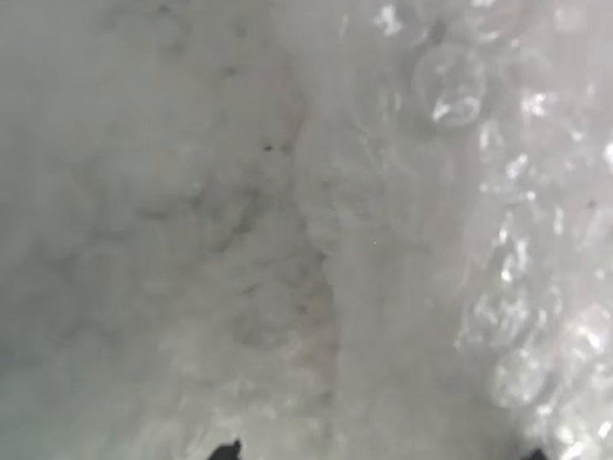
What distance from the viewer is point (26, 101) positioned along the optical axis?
0.091 m

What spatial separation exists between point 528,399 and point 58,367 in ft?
0.256

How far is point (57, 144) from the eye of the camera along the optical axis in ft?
0.311

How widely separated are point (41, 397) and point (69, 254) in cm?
2.3

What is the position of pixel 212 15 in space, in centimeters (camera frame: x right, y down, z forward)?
(-1.6, -3.6, 9.9)

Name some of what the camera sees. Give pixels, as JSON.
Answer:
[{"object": "roll", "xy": [481, 27]}]

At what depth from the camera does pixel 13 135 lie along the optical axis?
9.2cm

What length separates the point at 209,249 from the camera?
111 millimetres

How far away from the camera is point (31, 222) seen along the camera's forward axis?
9.7cm

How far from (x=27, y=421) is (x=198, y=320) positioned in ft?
0.101

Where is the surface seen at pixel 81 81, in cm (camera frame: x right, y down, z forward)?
(-3.6, -2.3, 9.4)

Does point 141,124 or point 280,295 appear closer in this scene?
point 141,124

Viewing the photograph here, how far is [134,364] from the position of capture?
0.363ft

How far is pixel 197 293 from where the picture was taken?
4.41 inches

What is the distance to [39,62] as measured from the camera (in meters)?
0.090
